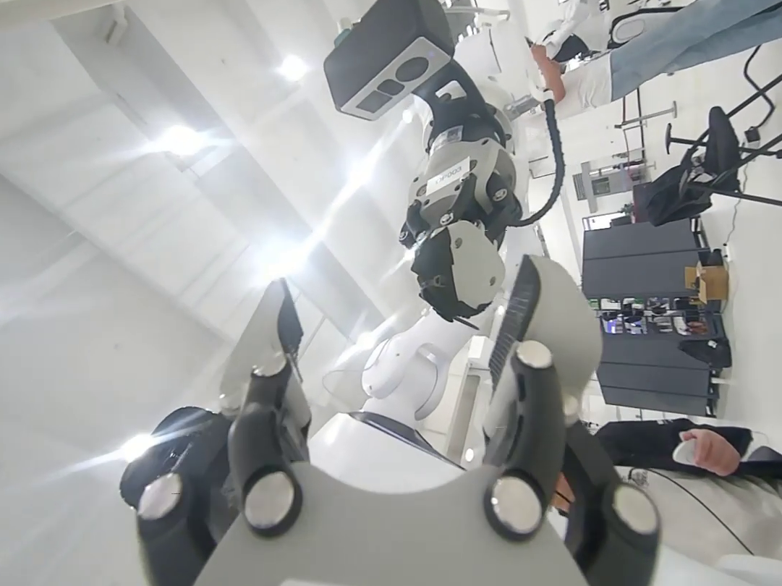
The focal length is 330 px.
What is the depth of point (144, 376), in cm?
380.9
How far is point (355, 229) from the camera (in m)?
5.41
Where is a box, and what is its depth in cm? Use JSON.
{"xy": [710, 281], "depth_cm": 362.1}
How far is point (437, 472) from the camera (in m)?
0.39
